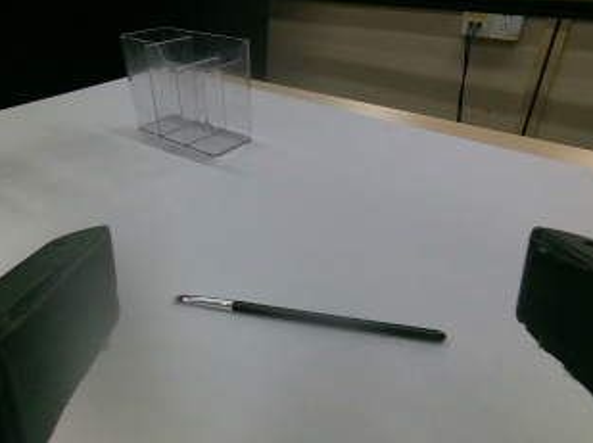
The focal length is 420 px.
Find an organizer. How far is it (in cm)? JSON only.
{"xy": [179, 77], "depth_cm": 38.6}
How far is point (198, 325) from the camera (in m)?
0.231
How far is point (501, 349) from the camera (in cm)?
21.5
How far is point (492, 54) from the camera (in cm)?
133.3
